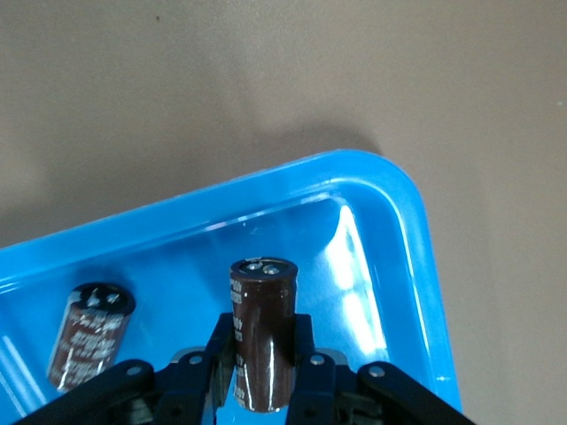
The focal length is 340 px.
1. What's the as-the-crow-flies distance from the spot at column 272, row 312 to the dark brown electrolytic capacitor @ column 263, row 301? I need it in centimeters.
0.6 centimeters
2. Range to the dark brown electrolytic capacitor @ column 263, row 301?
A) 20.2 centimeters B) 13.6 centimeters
B
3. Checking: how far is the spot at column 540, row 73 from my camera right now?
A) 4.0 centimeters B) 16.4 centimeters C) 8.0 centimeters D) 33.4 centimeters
B
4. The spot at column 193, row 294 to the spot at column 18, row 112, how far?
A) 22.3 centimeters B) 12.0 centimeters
B
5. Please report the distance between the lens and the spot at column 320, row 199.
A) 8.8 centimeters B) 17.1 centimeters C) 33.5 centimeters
B
